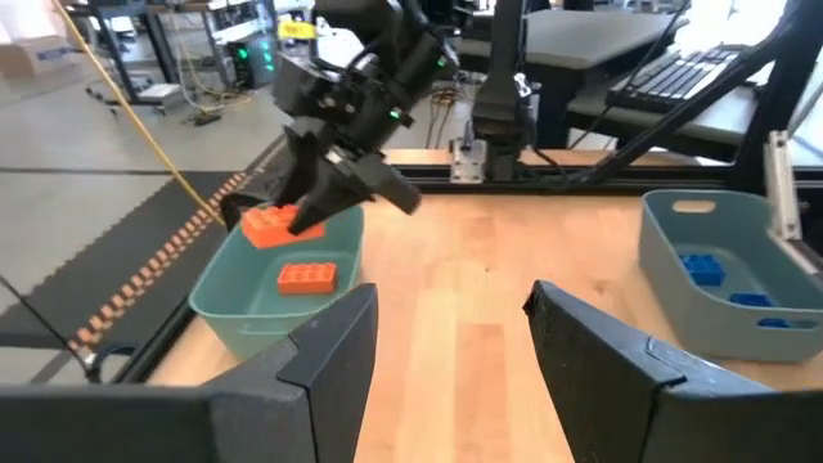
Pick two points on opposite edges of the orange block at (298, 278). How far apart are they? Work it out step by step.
Physical size: about 6.8 cm
Edges: (278, 278), (334, 278)
Size in pixels = 334 - 278 = 56 px
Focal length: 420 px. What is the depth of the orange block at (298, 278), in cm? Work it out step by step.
Depth = focal length * physical size / size in pixels = 420 * 6.8 / 56 = 51.0 cm
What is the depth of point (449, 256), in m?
0.549
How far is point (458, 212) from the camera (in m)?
0.636
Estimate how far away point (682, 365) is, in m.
0.063
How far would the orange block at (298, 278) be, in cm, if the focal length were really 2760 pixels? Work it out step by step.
Depth = focal length * physical size / size in pixels = 2760 * 6.8 / 56 = 335.1 cm
